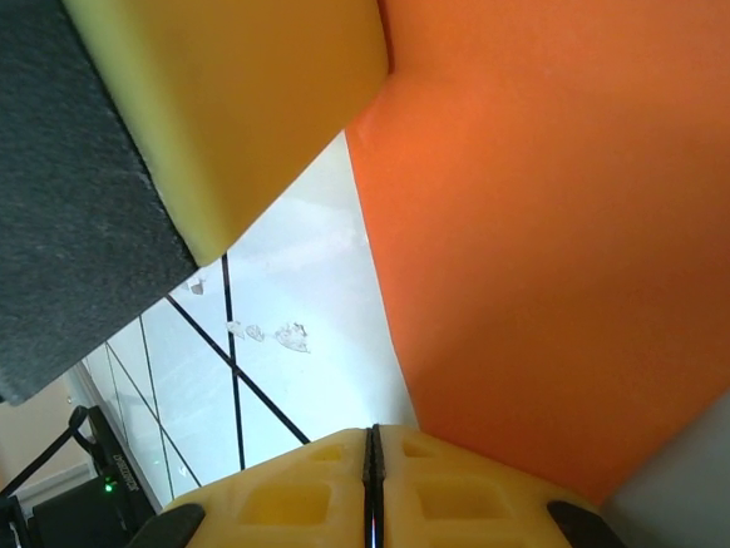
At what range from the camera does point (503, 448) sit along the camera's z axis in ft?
0.254

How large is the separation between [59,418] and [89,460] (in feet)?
0.968

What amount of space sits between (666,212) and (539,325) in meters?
0.022

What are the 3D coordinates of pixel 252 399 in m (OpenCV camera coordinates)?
(-0.035, 0.039, 0.153)

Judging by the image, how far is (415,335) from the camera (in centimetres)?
8.6

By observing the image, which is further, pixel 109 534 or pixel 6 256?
pixel 109 534

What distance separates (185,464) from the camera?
24.7cm

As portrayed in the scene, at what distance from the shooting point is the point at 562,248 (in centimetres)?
6.1

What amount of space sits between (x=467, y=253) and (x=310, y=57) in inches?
1.35

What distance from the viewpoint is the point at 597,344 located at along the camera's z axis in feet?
0.199

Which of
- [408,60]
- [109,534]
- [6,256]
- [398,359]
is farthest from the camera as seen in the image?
[109,534]

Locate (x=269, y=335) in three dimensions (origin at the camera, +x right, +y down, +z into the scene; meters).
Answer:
(-0.025, 0.016, 0.132)

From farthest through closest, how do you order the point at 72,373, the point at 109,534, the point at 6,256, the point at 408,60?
the point at 72,373 > the point at 109,534 > the point at 408,60 > the point at 6,256

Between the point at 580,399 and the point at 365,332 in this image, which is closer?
the point at 580,399

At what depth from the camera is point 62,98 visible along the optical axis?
4.3 cm

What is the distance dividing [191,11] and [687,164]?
0.164 ft

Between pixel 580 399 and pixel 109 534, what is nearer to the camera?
pixel 580 399

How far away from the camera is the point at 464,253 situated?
73 mm

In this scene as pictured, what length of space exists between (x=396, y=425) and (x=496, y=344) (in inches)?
1.04

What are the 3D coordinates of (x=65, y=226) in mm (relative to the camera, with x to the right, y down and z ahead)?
(-29, -5, 48)

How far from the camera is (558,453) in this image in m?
0.070

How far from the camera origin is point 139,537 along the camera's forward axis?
5.8cm
